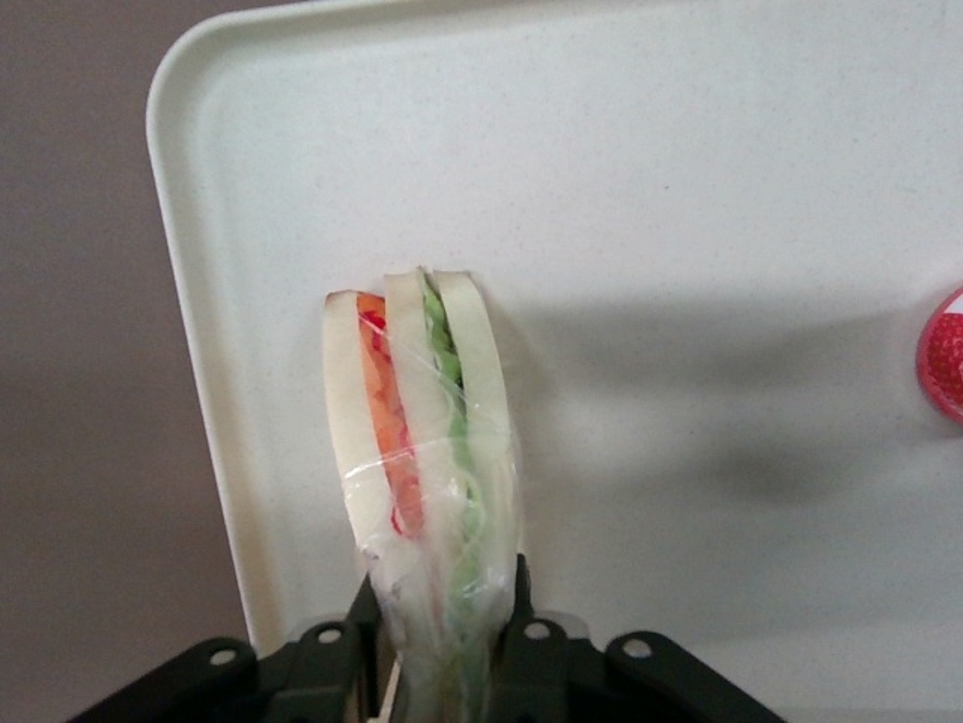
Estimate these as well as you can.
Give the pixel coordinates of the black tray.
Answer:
no black tray in this image
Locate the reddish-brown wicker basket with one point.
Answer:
can't see any reddish-brown wicker basket
Estimate the camera's range to the sandwich.
Answer:
14.1cm
